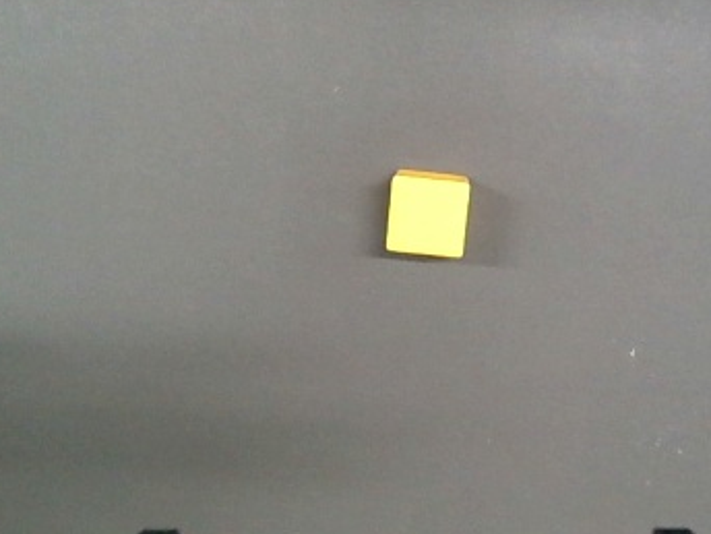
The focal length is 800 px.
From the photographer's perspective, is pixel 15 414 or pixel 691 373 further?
pixel 15 414

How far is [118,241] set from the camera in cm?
59.3

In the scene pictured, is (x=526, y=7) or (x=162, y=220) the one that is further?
(x=162, y=220)

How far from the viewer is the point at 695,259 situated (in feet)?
1.816

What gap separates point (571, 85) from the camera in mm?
542

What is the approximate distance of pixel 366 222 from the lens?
0.573 metres

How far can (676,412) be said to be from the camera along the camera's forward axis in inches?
22.61

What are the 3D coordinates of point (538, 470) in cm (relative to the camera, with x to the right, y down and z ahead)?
(13.9, 15.4, 59.3)

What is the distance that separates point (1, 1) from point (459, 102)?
31.8cm

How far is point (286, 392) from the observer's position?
1.971ft

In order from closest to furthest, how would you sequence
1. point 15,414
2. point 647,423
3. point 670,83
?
point 670,83 → point 647,423 → point 15,414

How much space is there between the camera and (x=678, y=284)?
55.8 centimetres

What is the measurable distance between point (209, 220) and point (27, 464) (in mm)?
235

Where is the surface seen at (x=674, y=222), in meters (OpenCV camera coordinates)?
(0.229, -0.032, 0.551)

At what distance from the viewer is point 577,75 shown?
0.541 m

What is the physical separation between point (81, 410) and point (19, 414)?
0.046 m

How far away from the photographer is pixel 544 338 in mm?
575

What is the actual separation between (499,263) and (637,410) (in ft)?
0.504

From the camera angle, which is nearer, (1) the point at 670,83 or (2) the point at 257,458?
(1) the point at 670,83

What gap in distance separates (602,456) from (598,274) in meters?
0.140

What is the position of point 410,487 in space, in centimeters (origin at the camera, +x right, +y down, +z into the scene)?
(4.2, 16.7, 60.5)

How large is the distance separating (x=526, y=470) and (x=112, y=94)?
0.402 m

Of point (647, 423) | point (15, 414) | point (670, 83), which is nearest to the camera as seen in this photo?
point (670, 83)
